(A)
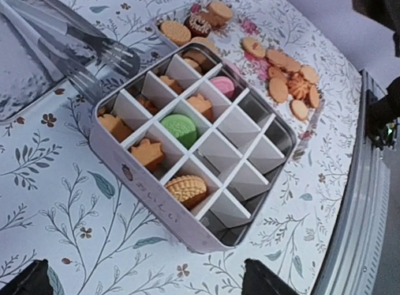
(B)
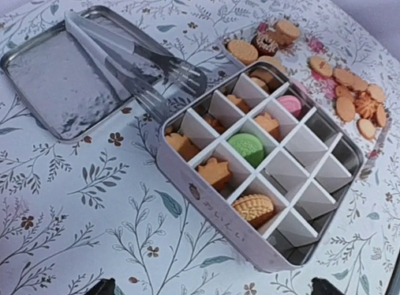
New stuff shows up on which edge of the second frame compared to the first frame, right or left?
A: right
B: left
B
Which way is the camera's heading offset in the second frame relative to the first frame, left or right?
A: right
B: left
B
